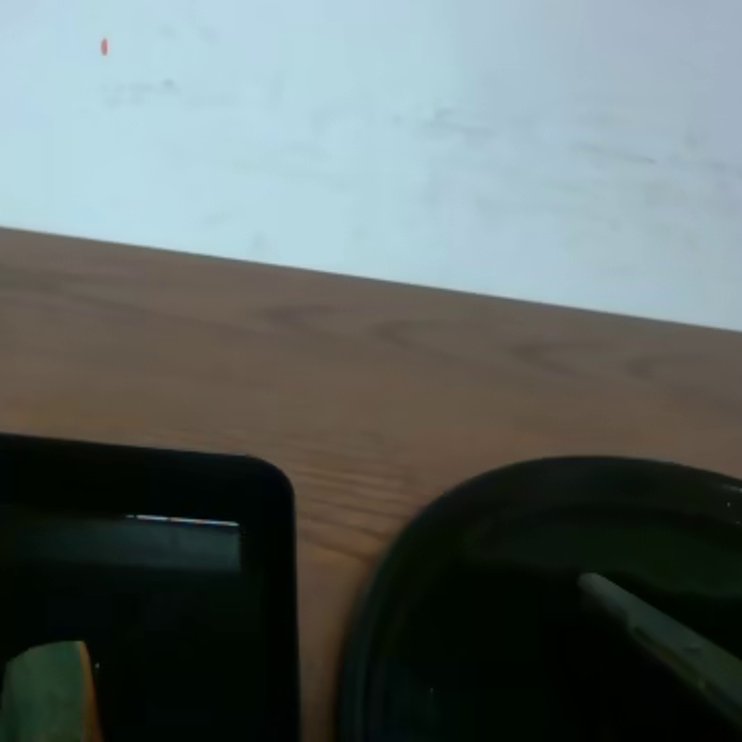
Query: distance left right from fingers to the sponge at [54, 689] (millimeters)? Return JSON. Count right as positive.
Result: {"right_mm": -75}
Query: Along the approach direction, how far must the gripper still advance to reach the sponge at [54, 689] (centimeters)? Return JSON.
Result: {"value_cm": 8.3}
